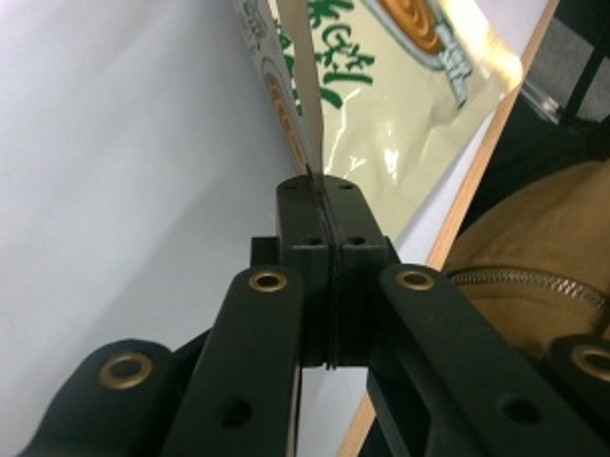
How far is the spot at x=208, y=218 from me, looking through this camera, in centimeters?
Roughly 13.3 cm
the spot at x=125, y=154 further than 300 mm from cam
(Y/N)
N
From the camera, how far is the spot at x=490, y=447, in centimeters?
Roughly 4.7 cm
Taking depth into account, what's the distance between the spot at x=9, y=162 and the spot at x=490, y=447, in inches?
Roughly 5.1 in
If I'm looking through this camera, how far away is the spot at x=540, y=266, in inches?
Roughly 7.9 in
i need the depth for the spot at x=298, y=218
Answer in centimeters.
Roughly 9.9 cm
